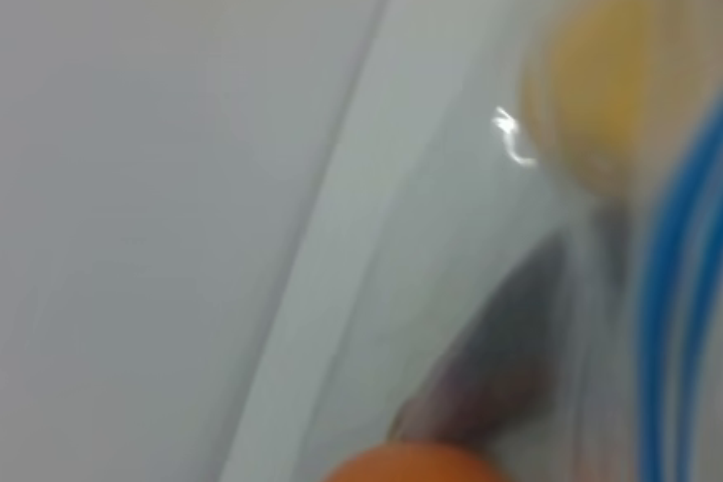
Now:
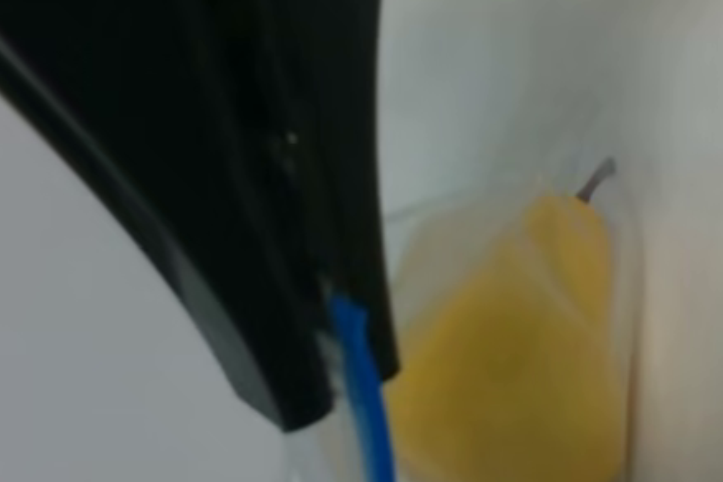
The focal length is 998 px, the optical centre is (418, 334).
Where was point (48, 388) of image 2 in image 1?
[69, 58]
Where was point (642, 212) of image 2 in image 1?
out of view
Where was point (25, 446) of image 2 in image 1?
[35, 112]
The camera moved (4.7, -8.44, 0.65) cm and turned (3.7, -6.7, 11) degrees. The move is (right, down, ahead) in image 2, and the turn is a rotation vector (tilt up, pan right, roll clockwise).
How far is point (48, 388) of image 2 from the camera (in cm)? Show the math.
Same point in image 1: (69, 58)
Lens distortion: small
Corrected for the turn = (69, 58) rotated by (-3.7, 6.7, -11) degrees = (161, 191)
Parallax in y = 191 - 388 = -197 px
Pixels from centre = 191 - 334 = -143 px
Depth = (focal length × move down - pixels from centre × move ahead) / parallax = (998 × (-8.44) - (-143) × 0.65) / (-197) = (-8423.12 - (-92.95)) / (-197) = -8330.17 / (-197) = 42.3 cm
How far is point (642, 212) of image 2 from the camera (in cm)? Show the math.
Same point in image 1: out of view, so can't triangulate
Depth by eye ≈ 22.9 cm
